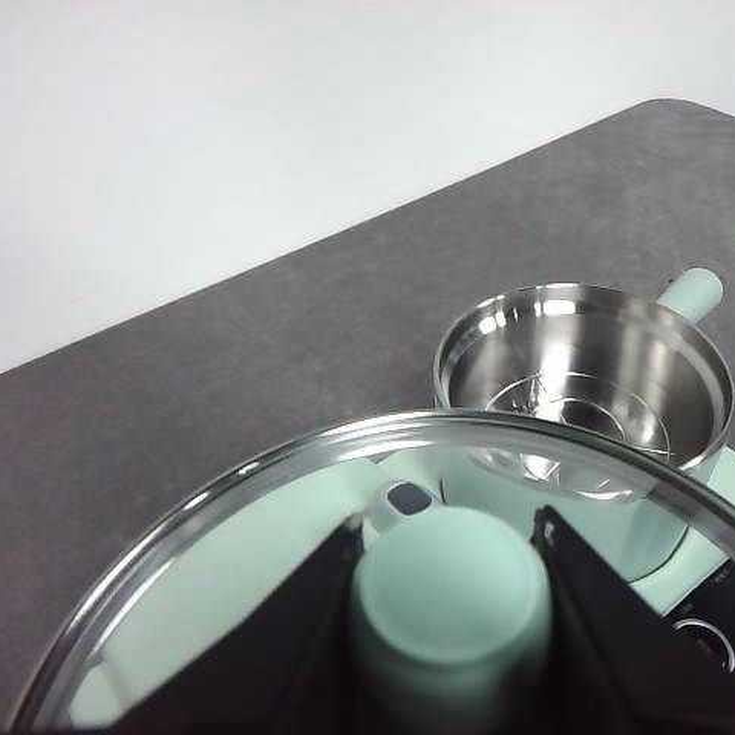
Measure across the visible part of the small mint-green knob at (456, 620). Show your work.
True size ≈ 2.8 cm
Edges: (349, 620), (552, 620)
Apparent size = 552 − 349 = 203 px
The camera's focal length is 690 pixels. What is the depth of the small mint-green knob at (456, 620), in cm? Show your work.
Depth = focal length × true size ÷ apparent size = 690 × 2.8 ÷ 203 = 9.5 cm
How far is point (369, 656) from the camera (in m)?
0.093
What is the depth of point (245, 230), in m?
0.672
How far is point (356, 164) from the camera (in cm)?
71.5
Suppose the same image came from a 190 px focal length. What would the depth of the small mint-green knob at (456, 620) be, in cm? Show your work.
Depth = focal length × true size ÷ apparent size = 190 × 2.8 ÷ 203 = 2.6 cm
